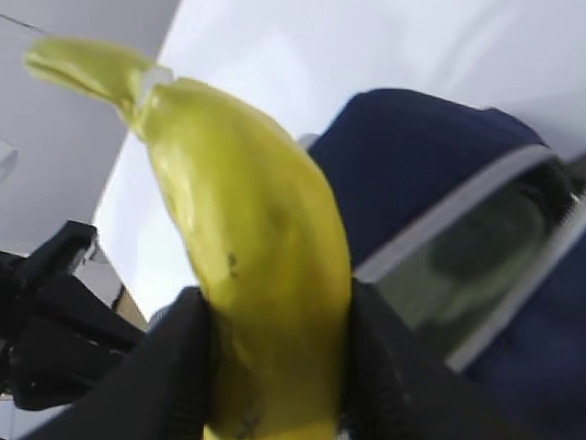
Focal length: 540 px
* **point (152, 430) or point (91, 124) nearer camera:** point (152, 430)
* **point (169, 178) depth (from camera):** 9.6 cm
* **nearer the camera, point (111, 90) or point (136, 3):** point (111, 90)
* **dist point (152, 430) to point (111, 90):** 6.3 cm
* **measured distance point (136, 3) to point (91, 124):** 26.2 cm
